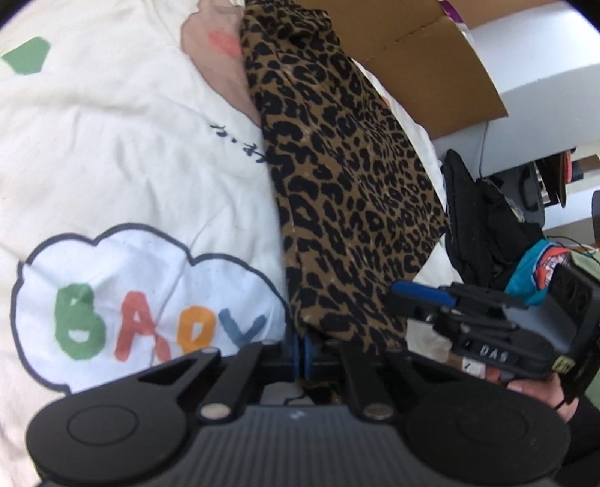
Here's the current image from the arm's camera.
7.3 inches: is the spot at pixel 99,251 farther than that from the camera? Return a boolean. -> False
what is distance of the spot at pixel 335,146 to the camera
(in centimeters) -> Approximately 23.7 centimeters.
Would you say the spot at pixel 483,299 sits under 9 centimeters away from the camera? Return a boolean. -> False
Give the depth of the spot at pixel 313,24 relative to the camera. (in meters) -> The spot at pixel 313,24 sits about 0.221 meters away.
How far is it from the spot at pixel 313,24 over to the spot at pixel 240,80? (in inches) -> That's roughly 5.2 inches.
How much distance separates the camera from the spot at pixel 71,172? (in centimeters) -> About 10.4 centimeters.
